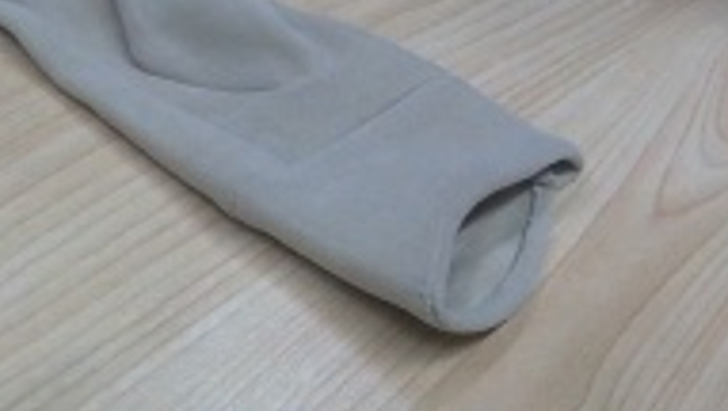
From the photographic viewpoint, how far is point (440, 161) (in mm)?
224

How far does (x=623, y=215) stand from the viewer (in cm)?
21.6

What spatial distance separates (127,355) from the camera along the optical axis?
0.164 metres

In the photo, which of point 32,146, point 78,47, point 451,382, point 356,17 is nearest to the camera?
point 451,382

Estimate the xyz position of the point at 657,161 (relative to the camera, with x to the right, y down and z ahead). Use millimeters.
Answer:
(80, -13, 236)

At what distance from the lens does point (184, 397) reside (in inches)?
6.22

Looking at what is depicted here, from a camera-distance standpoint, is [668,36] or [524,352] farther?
[668,36]

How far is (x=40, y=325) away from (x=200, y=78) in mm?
102

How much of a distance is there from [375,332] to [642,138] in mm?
113

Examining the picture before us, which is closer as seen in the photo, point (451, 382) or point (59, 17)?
point (451, 382)

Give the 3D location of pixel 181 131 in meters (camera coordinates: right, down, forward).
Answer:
(-0.050, -0.020, 0.223)

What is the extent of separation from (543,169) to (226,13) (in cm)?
10.6

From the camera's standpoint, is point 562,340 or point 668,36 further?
point 668,36

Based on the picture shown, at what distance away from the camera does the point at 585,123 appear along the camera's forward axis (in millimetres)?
248

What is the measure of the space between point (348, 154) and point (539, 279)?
61mm

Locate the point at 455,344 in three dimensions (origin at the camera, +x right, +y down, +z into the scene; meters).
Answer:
(0.018, 0.028, 0.177)

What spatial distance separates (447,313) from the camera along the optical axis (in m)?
0.173

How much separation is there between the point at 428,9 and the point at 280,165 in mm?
111

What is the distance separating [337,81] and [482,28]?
0.068 metres

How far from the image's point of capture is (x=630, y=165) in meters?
0.233

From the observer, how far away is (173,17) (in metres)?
0.248

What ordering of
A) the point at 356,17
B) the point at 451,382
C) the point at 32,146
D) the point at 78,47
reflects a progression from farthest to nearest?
the point at 356,17
the point at 78,47
the point at 32,146
the point at 451,382

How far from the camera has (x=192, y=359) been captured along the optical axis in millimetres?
165
